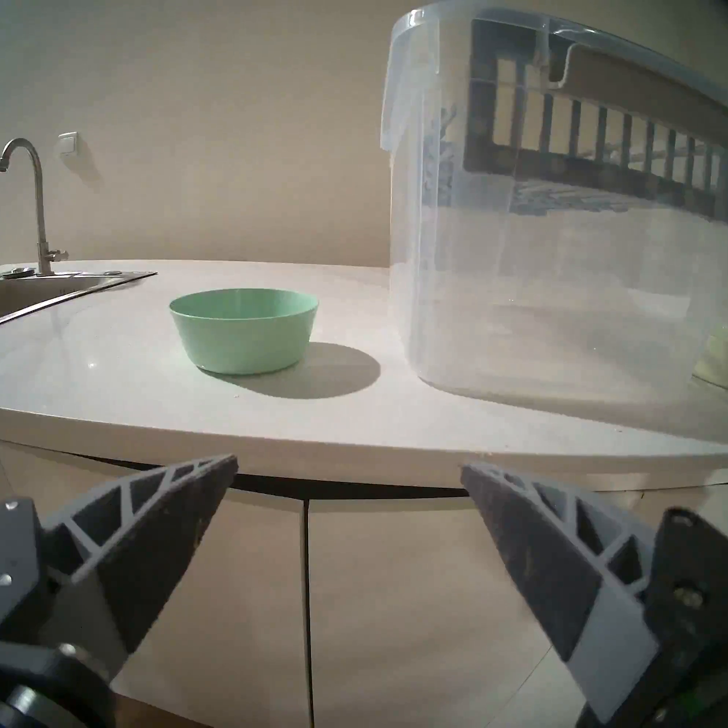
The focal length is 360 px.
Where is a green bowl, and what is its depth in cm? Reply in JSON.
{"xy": [232, 330], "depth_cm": 23.7}
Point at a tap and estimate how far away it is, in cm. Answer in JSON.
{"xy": [46, 256], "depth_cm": 68.7}
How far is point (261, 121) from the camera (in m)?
1.008
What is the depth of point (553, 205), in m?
0.191
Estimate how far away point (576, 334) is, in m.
0.228
